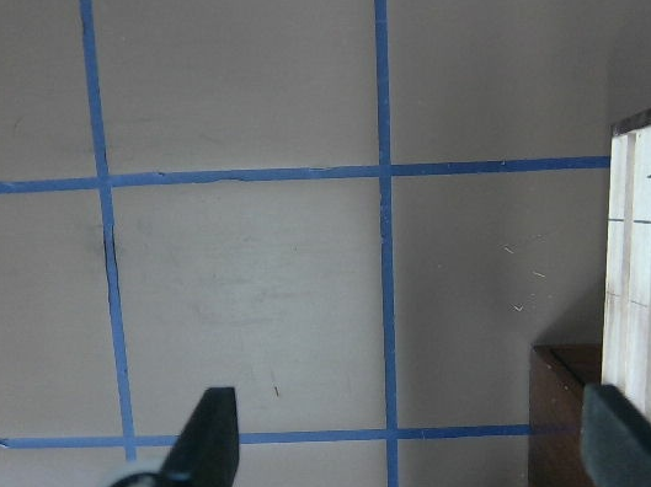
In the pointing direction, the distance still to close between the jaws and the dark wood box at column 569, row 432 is 0.240 m.
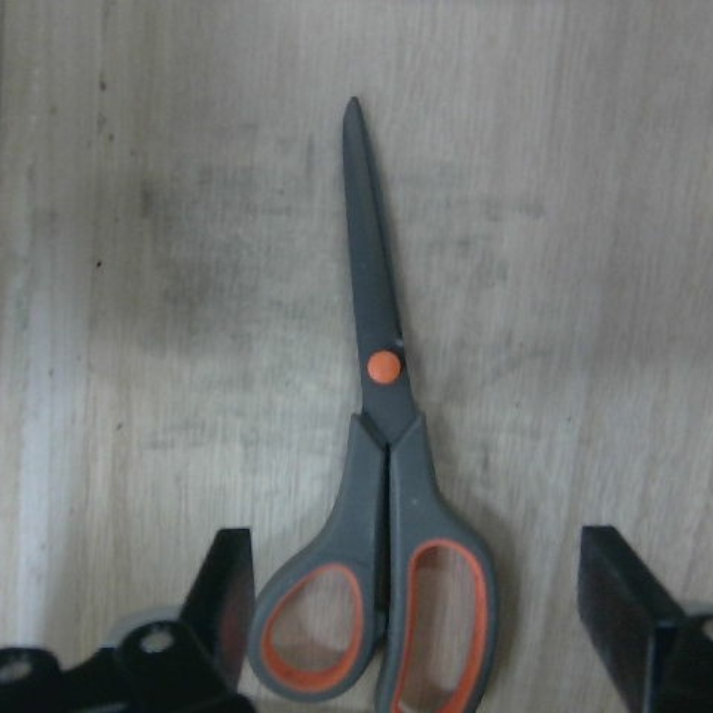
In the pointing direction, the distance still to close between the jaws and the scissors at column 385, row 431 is 0.046 m.
